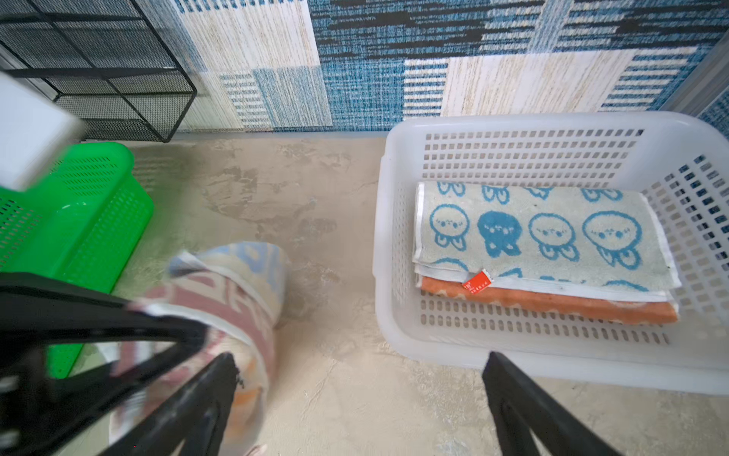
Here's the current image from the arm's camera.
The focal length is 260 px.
**Question:** After spinning the image half a turn, is the orange towel seen at (626, 312) on the right-hand side?
**Answer:** no

**Question:** Moving sideways at a steady speed, the orange towel seen at (626, 312) would exit the picture quickest by heading which way, left or right?
**Answer:** right

